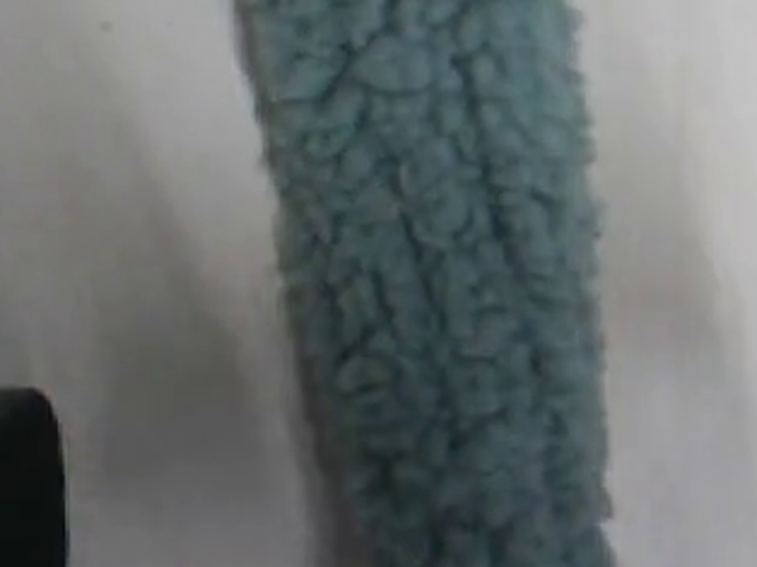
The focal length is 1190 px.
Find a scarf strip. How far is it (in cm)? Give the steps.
Position in the image: (427, 230)
Opposite edges: (277, 249), (591, 198)
Size in pixels = sqrt((591 - 277)^2 + (249 - 198)^2) = 318 px
True size: about 3.4 cm
Depth = focal length * true size / size in pixels = 1190 * 3.4 / 318 = 12.7 cm
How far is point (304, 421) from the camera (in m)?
0.134
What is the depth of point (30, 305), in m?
0.126
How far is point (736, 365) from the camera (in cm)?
15.0
